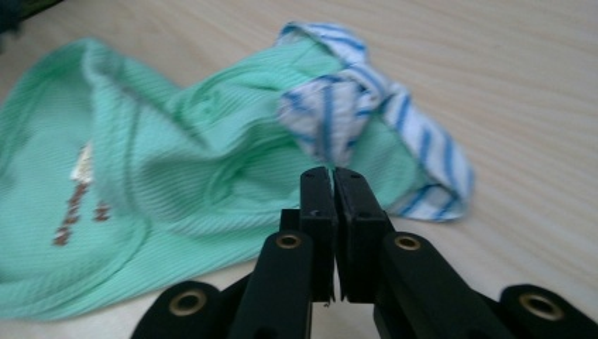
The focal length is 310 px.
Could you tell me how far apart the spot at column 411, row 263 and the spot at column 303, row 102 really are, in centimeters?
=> around 8.6 cm
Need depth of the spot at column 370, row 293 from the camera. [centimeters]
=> around 7.4 cm
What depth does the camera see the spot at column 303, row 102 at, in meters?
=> around 0.130 m
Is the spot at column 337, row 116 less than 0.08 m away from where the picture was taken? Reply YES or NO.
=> NO
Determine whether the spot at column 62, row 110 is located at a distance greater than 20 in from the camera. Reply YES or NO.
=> NO
